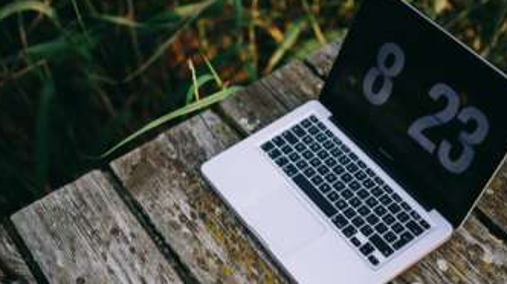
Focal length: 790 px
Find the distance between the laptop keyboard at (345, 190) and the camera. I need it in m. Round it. Around 1.15 m.
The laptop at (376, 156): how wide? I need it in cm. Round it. The laptop at (376, 156): about 28 cm.
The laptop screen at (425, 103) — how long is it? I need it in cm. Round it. Probably 30 cm.
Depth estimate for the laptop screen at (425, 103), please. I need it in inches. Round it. About 43 in from the camera.
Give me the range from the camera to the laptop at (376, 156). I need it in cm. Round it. 118 cm from the camera.
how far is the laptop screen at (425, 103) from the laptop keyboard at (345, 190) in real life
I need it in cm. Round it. Estimated: 17 cm.
